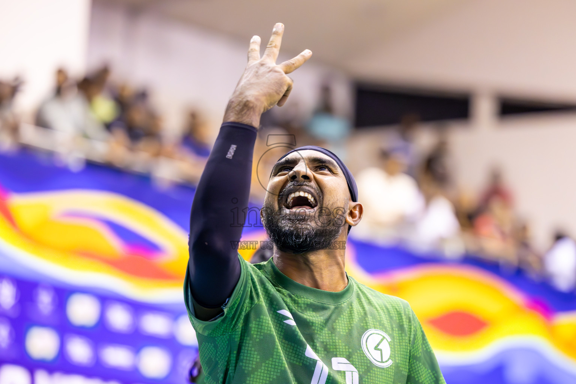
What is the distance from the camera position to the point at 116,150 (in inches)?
366

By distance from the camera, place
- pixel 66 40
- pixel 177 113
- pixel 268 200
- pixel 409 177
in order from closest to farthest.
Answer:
pixel 268 200 < pixel 66 40 < pixel 409 177 < pixel 177 113

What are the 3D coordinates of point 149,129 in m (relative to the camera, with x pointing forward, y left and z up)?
(11.77, 1.40, 0.63)

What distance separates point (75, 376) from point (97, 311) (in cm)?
50

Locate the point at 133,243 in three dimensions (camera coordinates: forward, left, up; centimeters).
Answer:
(884, 117, -39)

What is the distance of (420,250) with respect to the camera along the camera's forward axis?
1195 centimetres

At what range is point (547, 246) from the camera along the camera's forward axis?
18.8 metres

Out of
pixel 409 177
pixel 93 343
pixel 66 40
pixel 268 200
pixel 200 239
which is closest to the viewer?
pixel 200 239

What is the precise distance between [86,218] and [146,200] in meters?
0.80

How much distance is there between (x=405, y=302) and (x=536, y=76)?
17.4 meters

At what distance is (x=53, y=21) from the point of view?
37.0ft

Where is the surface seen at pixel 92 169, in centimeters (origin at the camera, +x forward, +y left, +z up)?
(861, 145, 17)

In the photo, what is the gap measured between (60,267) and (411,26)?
16169mm

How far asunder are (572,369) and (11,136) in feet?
23.6

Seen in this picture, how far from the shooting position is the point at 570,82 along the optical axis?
20328 millimetres

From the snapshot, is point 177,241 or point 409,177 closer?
point 177,241

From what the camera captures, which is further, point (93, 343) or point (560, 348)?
point (560, 348)

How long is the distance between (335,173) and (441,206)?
10780 mm

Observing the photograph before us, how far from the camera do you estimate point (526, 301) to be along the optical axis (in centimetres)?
1252

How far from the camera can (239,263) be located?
333 cm

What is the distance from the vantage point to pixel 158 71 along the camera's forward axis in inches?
788

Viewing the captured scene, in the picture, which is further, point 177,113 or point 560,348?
point 177,113

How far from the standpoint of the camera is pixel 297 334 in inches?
137
